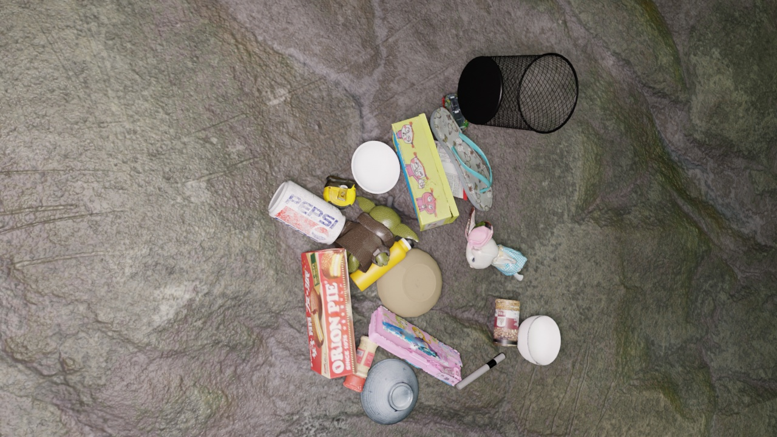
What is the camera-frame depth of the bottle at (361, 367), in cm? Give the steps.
Edges: (370, 340), (351, 389)
True span across the view: about 10.8 cm
Span in pixels = sqrt((370 - 351)^2 + (389 - 340)^2) = 53 px
Focal length: about 560 px
Depth = focal length * true span / span in pixels = 560 * 10.8 / 53 = 114.1 cm
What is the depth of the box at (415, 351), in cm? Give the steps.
Edges: (370, 319), (461, 374)
True span across the view: about 22.1 cm
Span in pixels = sqrt((461 - 370)^2 + (374 - 319)^2) = 106 px
Depth = focal length * true span / span in pixels = 560 * 22.1 / 106 = 116.8 cm
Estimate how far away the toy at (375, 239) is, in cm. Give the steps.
Edges: (349, 273), (410, 227)
True span across the view: about 15.1 cm
Span in pixels = sqrt((410 - 349)^2 + (273 - 227)^2) = 76 px
Depth = focal length * true span / span in pixels = 560 * 15.1 / 76 = 111.3 cm
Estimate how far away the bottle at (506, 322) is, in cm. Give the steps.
Edges: (508, 299), (504, 346)
True span across the view: about 10.9 cm
Span in pixels = sqrt((508 - 504)^2 + (346 - 299)^2) = 47 px
Depth = focal length * true span / span in pixels = 560 * 10.9 / 47 = 129.9 cm
